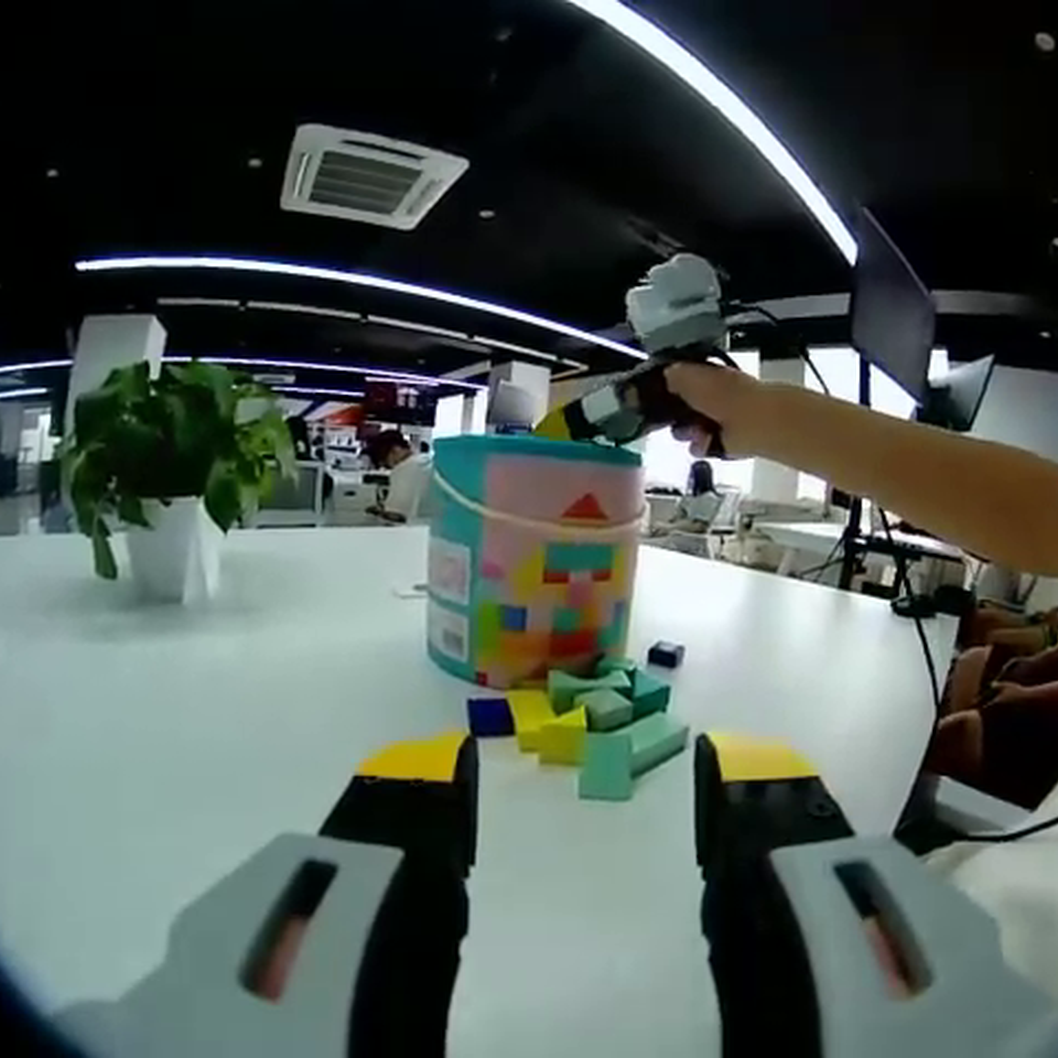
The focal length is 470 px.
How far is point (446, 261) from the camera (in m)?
3.55
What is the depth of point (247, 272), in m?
3.17
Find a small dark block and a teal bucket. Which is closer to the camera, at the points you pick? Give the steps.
Small dark block: at (664, 655), depth ≈ 44.0 cm
Teal bucket: at (536, 556), depth ≈ 34.7 cm
Comparison: 34.7 < 44.0
Closer: teal bucket
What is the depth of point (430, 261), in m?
3.53
